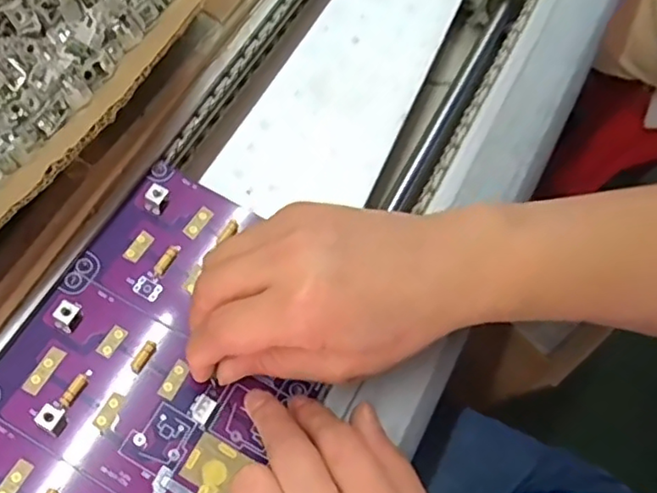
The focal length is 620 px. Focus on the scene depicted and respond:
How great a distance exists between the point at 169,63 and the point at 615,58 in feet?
2.380

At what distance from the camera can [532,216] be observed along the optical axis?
30.0 cm

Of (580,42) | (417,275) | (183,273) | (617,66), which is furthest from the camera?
(617,66)

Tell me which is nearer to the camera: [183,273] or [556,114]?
[183,273]

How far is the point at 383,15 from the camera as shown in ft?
1.734

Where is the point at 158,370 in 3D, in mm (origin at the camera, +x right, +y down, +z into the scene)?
(-85, 62, 294)

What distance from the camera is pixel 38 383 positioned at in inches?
10.86

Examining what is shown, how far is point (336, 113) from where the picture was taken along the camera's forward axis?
0.471 meters

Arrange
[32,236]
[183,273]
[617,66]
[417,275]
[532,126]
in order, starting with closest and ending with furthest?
[417,275]
[32,236]
[183,273]
[532,126]
[617,66]

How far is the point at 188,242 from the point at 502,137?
197 mm

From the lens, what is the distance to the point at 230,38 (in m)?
0.403

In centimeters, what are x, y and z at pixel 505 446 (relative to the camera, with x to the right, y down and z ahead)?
(14.0, 16.4, 52.0)

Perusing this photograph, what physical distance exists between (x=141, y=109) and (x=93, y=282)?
10.7cm

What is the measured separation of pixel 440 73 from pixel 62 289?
1.329 feet

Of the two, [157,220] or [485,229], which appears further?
[157,220]

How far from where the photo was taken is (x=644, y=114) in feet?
3.256

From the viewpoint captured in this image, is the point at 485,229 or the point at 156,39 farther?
the point at 156,39

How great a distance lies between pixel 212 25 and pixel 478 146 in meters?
0.177

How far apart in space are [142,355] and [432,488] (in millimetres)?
284

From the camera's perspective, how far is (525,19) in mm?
482

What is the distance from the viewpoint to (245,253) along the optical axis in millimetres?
269

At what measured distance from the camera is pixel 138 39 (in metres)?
0.341

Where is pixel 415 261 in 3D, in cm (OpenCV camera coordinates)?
(3.4, 0.7, 26.6)
